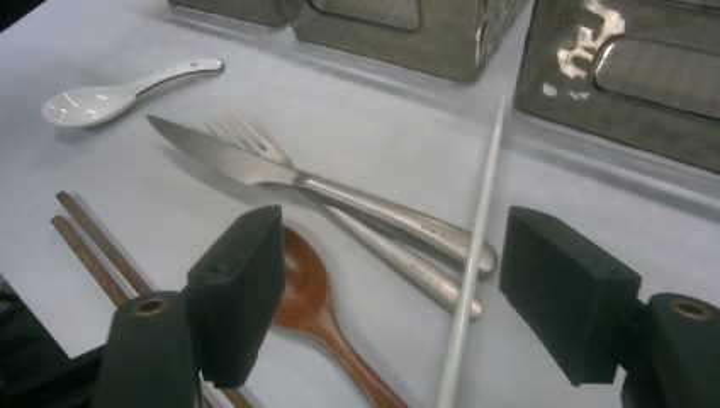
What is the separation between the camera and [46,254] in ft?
0.769

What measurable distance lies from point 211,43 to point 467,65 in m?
0.218

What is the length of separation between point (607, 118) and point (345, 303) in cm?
15.8

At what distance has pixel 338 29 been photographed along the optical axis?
253mm

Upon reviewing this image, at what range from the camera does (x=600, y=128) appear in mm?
188

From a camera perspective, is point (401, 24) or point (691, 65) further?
point (401, 24)

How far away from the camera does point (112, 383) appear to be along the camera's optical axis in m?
0.049

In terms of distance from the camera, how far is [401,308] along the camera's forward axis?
0.575 feet

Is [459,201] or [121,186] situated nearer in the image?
[459,201]

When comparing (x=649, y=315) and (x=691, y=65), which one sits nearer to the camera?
(x=649, y=315)

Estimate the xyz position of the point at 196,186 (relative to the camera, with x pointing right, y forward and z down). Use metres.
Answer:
(-0.105, 0.237, -0.012)

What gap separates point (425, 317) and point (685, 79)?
0.480 feet

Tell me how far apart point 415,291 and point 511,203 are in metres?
0.068

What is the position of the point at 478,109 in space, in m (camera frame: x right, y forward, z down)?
(0.072, 0.223, -0.057)

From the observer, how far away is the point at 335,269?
19.1 cm

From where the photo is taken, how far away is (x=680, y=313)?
6.1cm

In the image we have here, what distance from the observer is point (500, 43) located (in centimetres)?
24.3

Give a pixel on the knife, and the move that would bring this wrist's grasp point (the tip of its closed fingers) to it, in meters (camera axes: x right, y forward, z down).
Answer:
(257, 165), offset (-0.068, 0.103, -0.029)
